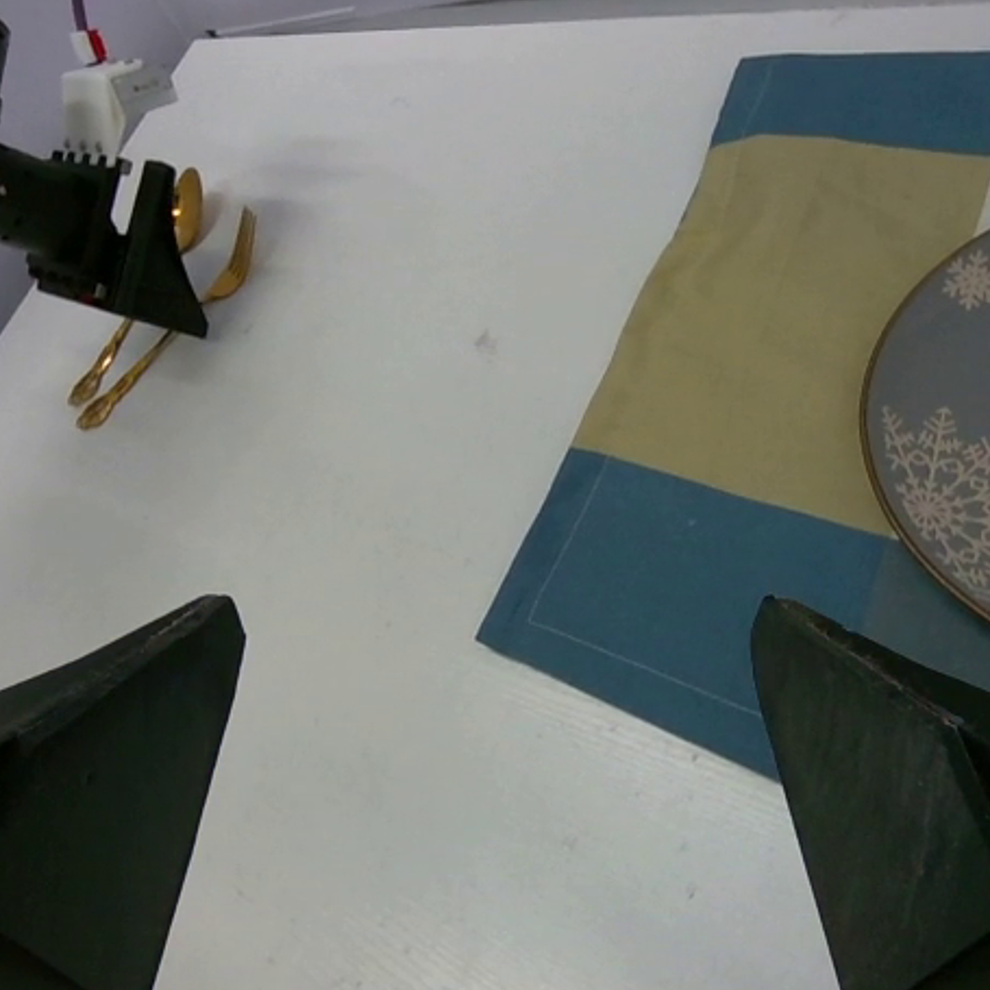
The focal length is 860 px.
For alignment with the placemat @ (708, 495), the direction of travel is right.
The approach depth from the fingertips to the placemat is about 17.7 cm.
